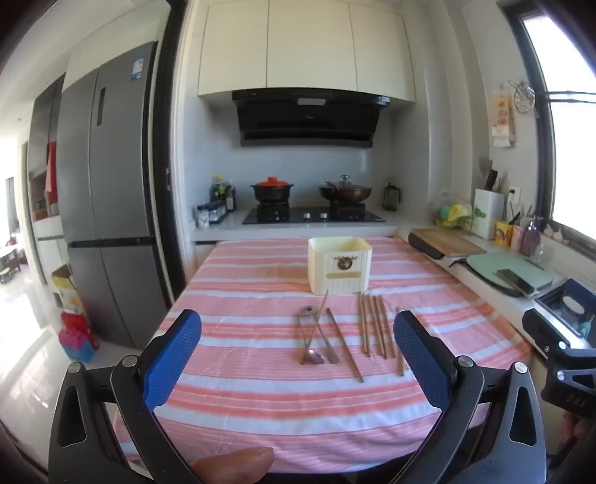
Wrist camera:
Does the long chopstick at [345, 344] appear closer to the camera than the striped tablecloth at [231, 298] in this picture? (yes/no) Yes.
Does point [426, 346] appear closer to the camera than point [290, 280] in this picture? (yes/no) Yes.
Does point [213, 421] appear closer to the camera than point [289, 294] in this picture? (yes/no) Yes.
Does the cream utensil holder at [340, 264] appear closer to the camera than point [141, 90] in this picture? (yes/no) Yes.
Roughly how far is the striped tablecloth at [231, 298] from point [159, 157] in the actual scene? Approx. 72.3 cm.
Length of the straight line joining the cream utensil holder at [340, 264] and the long chopstick at [345, 344]? Approx. 21.8 cm.
